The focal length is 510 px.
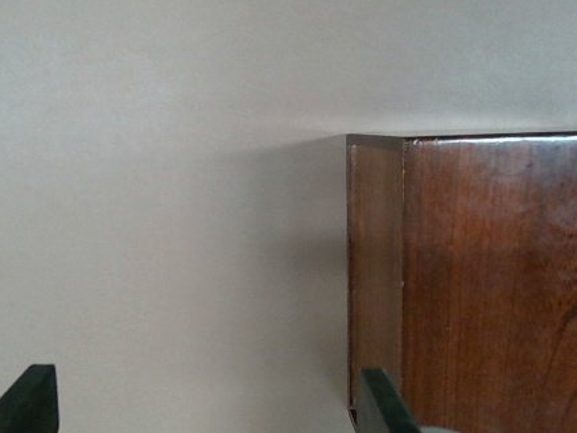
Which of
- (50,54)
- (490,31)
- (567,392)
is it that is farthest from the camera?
(490,31)

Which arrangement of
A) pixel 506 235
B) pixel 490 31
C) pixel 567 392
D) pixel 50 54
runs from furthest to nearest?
pixel 490 31, pixel 50 54, pixel 567 392, pixel 506 235

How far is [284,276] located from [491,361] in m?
0.26

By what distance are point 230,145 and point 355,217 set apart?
0.16 meters

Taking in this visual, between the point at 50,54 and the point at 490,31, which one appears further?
the point at 490,31

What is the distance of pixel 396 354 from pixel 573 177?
7.59 inches

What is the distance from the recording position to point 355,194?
566mm

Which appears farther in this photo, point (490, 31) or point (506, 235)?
point (490, 31)

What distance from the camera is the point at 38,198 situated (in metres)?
0.58

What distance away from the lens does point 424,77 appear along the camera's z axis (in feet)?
1.96

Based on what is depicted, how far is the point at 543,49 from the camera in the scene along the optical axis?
1.987ft

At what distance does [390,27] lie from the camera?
0.58 meters

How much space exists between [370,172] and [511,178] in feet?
0.43

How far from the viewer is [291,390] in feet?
2.12

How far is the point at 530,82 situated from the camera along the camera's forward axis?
2.003ft

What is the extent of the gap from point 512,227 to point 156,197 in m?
0.38

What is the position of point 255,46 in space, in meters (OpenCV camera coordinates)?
(-0.038, -0.193, 0.575)

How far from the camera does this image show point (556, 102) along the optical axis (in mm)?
617

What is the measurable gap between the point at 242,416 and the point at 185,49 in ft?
1.48

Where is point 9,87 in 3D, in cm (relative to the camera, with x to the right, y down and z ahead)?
(-32.1, -14.8, 55.5)

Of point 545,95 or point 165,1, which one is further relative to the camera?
point 545,95

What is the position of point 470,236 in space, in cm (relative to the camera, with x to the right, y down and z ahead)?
(13.9, 1.5, 40.8)

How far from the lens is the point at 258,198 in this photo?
0.60 m
